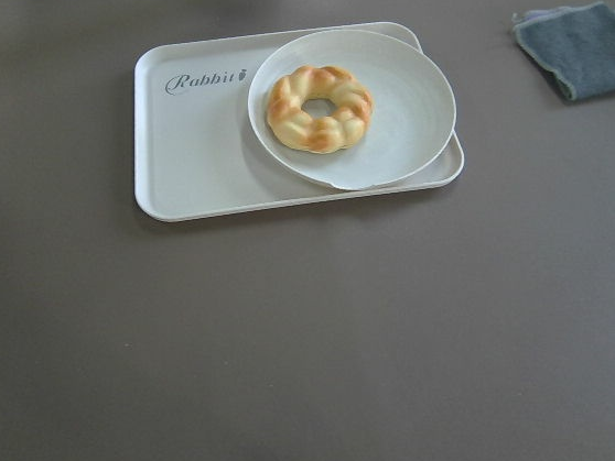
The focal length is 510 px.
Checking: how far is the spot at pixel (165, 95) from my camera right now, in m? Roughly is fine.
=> 0.53 meters
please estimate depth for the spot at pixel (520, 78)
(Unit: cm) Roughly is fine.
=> 56 centimeters
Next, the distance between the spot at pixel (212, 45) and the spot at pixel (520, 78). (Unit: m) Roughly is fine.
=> 0.34 meters
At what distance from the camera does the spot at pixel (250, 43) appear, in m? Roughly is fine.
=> 0.57 meters
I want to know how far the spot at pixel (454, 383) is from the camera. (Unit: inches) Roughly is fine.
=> 15 inches
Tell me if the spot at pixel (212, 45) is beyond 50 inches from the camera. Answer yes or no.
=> no
